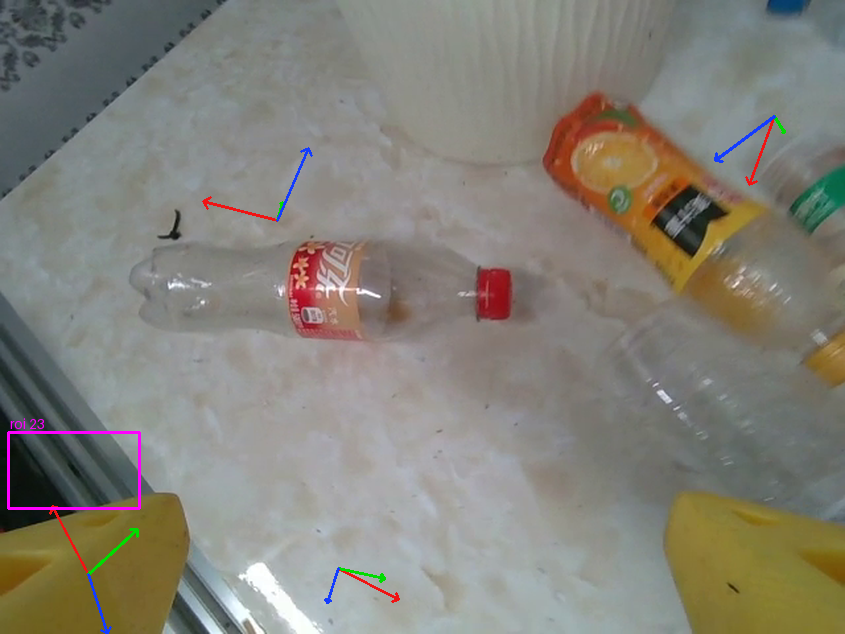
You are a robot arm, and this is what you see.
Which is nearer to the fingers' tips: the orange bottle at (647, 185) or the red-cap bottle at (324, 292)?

The red-cap bottle.

